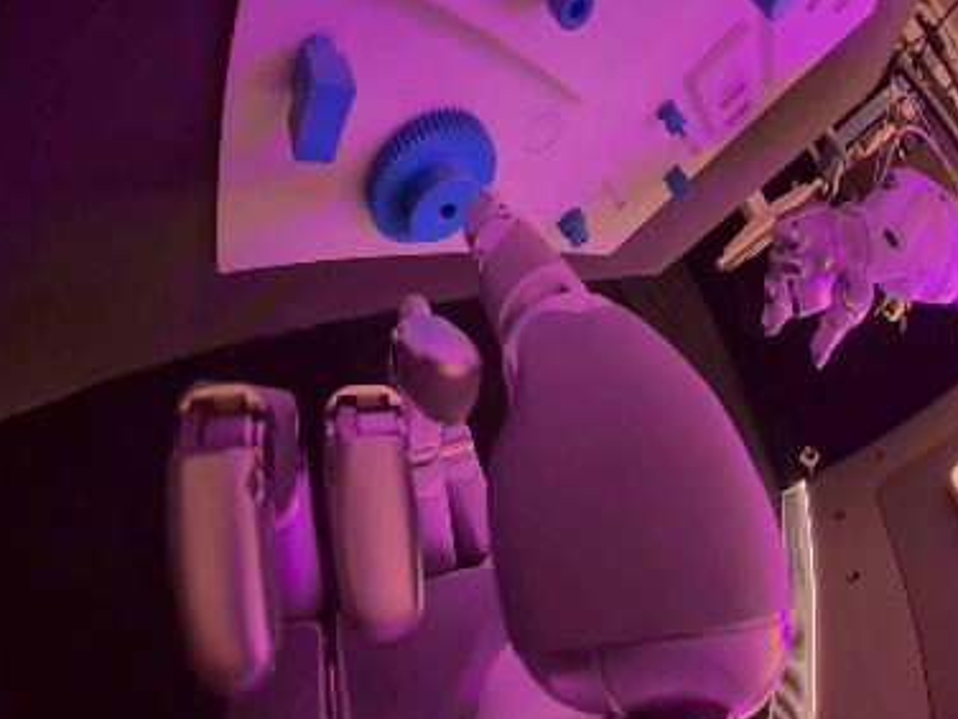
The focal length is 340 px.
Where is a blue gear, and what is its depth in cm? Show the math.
Position in the image: (419, 187)
Edge pixels: (388, 235), (470, 115)
Span in the image = √((470 − 388)² + (235 − 115)²) = 145 px
True span ≈ 5.5 cm
Depth = focal length × true span / span in the image = 340 × 5.5 / 145 = 12.9 cm
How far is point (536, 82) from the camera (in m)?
0.13
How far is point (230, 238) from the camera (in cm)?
10.9
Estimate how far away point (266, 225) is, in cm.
11.7
